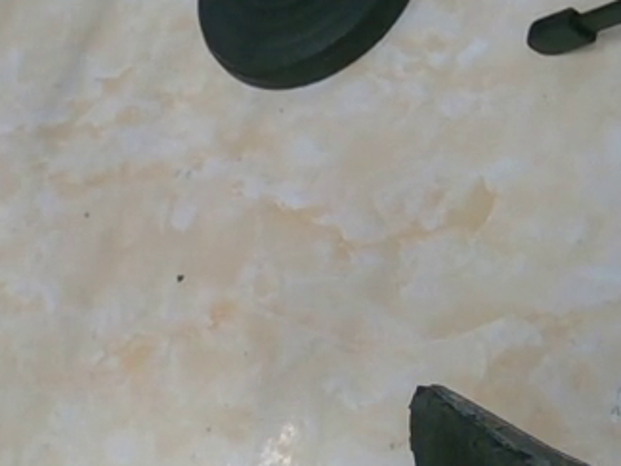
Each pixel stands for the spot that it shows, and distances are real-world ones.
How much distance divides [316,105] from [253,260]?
7.3 centimetres

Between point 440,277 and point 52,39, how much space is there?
0.944ft

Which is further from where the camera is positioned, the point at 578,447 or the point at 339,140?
the point at 339,140

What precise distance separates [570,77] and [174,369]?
7.64 inches

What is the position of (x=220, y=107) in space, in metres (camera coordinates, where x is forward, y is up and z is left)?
(0.394, 0.059, 0.044)

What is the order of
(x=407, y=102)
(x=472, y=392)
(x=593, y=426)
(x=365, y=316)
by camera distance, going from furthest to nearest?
(x=407, y=102) → (x=365, y=316) → (x=472, y=392) → (x=593, y=426)

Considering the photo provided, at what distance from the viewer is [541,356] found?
11.36 inches

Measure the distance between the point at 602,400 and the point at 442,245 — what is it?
7.9 centimetres

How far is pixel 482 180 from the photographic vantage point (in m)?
0.32

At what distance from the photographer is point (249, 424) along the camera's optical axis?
0.33m

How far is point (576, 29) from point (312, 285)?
132 mm

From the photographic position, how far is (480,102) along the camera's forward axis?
332 mm

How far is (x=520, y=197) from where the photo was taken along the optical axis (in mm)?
312

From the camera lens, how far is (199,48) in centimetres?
41.5

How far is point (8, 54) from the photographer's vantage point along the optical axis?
0.49 metres

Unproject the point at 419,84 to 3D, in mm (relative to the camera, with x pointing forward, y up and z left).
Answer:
(347, 59, -42)

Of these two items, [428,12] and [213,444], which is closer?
[213,444]

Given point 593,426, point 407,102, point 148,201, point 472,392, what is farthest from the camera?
point 148,201

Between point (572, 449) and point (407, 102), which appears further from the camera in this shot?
point (407, 102)

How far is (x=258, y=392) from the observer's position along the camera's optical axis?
0.33 meters

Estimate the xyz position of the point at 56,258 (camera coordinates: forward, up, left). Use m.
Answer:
(0.414, -0.013, 0.132)

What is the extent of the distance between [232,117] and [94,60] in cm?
11.1

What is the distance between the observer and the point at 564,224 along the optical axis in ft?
0.99
